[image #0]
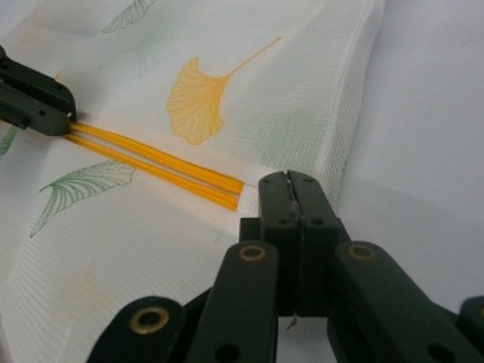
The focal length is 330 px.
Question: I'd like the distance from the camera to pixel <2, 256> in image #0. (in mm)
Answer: Roughly 179 mm.

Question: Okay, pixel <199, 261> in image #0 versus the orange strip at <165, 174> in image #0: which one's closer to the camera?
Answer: Pixel <199, 261> in image #0.

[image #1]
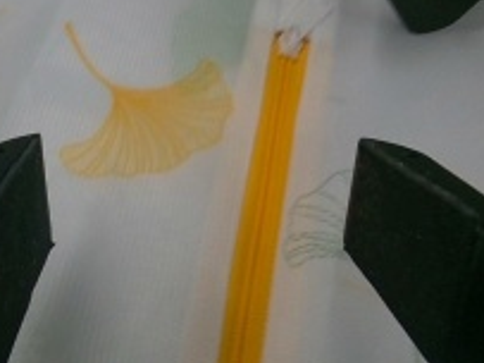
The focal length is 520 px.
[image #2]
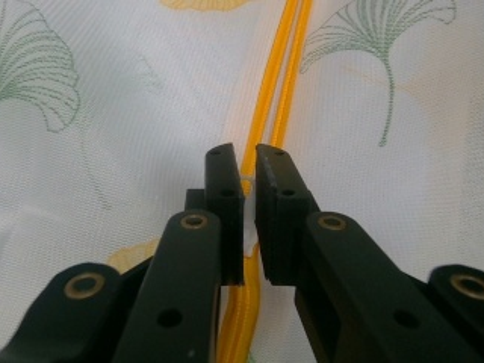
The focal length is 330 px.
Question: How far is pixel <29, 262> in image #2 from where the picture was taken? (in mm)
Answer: Roughly 90 mm.

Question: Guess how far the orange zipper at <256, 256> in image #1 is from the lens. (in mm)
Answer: Roughly 134 mm.

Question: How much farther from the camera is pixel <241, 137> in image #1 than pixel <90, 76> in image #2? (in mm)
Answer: 41 mm.

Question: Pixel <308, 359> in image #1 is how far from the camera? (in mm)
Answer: Roughly 124 mm.

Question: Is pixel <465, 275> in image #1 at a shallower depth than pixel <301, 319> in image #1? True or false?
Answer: True.

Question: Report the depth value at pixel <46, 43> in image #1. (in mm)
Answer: Roughly 152 mm.

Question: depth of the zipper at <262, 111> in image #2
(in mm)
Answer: Roughly 121 mm.

